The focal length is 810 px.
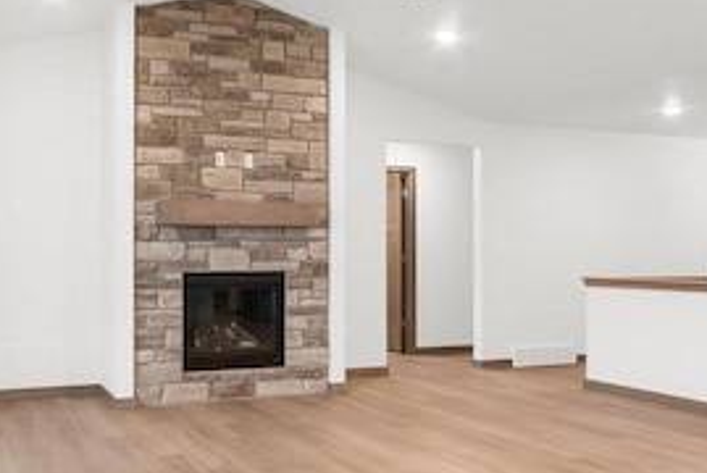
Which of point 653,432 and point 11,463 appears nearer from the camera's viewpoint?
point 11,463

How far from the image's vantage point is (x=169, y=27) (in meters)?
5.99

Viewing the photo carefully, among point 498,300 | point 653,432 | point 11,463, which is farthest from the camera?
point 498,300

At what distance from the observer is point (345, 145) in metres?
6.96

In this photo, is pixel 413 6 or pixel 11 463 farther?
pixel 413 6

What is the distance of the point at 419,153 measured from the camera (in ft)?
30.3

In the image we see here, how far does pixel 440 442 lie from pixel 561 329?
4100 mm

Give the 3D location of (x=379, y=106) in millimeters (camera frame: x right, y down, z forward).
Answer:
(220, -1213, 7716)

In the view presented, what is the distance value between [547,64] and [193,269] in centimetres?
325

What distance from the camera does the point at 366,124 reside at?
300 inches

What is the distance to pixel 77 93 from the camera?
610cm

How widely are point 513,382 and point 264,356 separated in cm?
235

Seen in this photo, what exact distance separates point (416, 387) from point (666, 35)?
3268 millimetres

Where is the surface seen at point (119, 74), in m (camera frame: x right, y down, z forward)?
(-1.71, -1.17, 5.77)

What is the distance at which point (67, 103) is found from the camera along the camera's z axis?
6062 mm

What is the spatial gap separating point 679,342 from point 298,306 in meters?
2.83

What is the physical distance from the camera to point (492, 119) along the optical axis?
828 cm

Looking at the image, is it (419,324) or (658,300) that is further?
(419,324)

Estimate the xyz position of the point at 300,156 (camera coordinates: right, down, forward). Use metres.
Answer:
(-0.43, -0.63, 6.44)

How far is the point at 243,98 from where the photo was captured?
623cm

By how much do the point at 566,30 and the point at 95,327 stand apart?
13.4 ft

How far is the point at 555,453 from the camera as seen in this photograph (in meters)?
4.68

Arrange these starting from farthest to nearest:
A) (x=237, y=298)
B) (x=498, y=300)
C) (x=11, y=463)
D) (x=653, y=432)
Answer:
(x=498, y=300) → (x=237, y=298) → (x=653, y=432) → (x=11, y=463)
